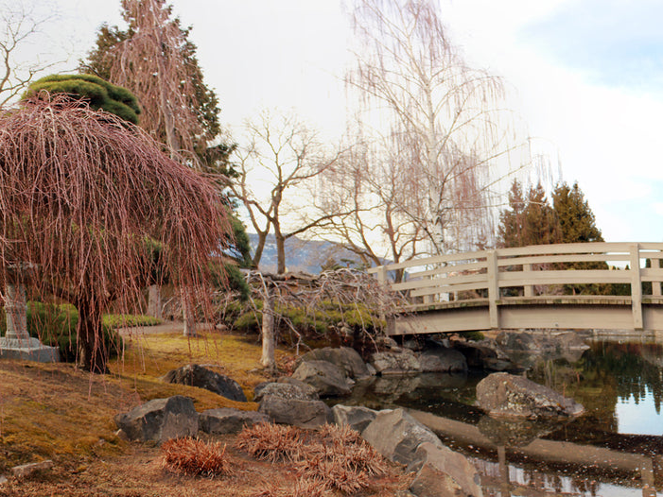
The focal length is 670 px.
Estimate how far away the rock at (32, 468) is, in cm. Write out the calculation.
Endpoints: (11, 473), (53, 465)
Real span ≈ 27.8 cm
Apparent span = √((53 − 11)² + (473 − 465)²) = 43 px
Distance = focal length × real span / apparent span = 670 × 27.8 / 43 = 433.2 cm
